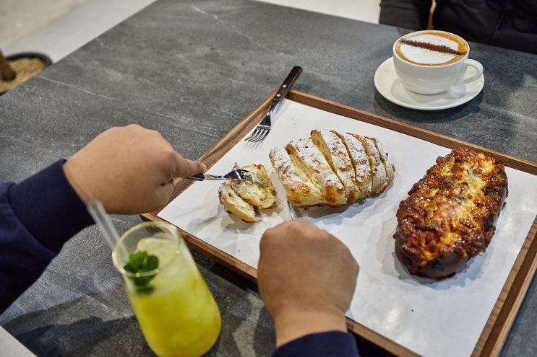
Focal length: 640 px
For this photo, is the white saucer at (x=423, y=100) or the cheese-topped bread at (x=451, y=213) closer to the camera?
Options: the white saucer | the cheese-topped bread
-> the cheese-topped bread
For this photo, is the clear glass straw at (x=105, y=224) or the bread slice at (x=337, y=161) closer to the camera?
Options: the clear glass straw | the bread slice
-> the clear glass straw
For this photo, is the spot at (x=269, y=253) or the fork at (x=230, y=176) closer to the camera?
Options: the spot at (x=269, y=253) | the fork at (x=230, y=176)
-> the spot at (x=269, y=253)
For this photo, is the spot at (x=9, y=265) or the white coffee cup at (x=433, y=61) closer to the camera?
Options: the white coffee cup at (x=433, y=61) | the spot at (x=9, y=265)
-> the spot at (x=9, y=265)
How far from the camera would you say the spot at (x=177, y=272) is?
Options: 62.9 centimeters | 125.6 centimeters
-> 62.9 centimeters
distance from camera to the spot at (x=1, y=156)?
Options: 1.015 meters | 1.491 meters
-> 1.015 meters
